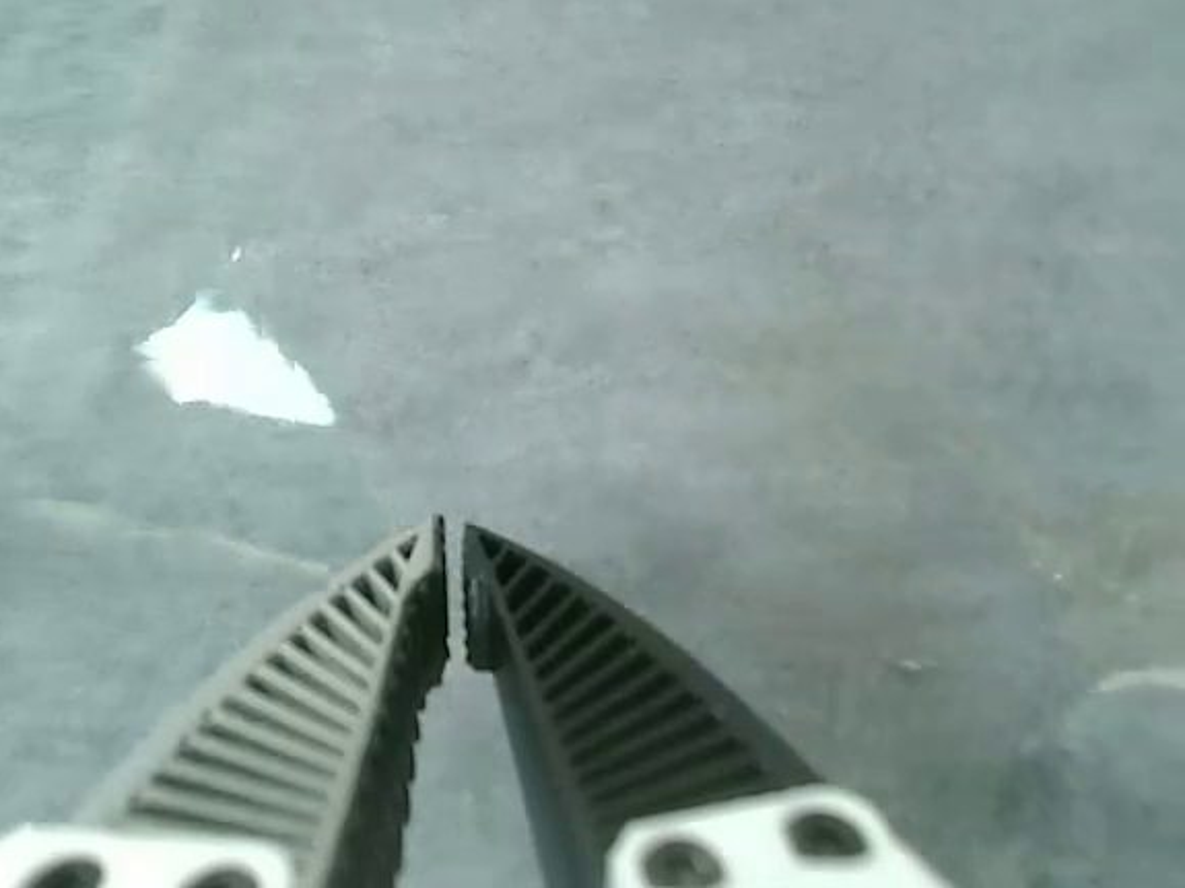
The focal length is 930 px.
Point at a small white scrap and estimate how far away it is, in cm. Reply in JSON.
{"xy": [233, 365], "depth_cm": 20.9}
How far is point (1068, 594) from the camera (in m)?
0.179
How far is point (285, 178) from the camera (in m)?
0.230
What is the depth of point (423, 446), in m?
0.199
